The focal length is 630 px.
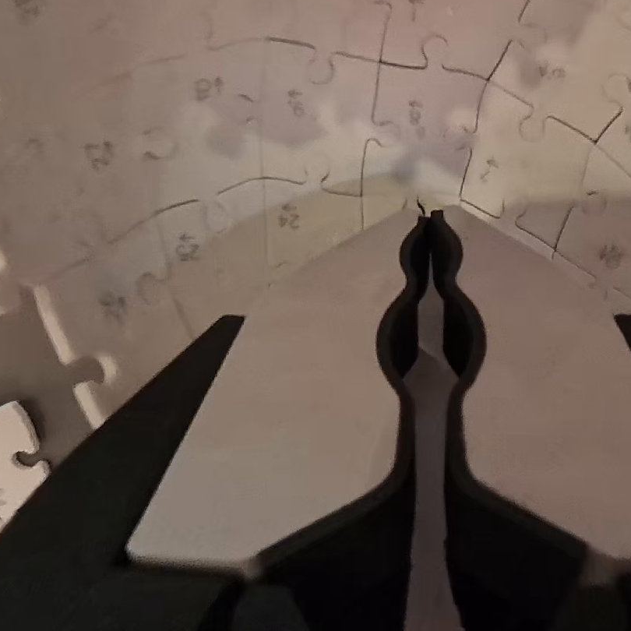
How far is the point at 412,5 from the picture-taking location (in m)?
0.11

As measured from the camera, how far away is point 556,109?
0.12 meters

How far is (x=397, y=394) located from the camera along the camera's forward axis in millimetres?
82

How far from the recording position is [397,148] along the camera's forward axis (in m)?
0.13

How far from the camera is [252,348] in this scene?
0.09 m

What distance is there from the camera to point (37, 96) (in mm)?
93

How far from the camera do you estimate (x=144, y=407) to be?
87mm
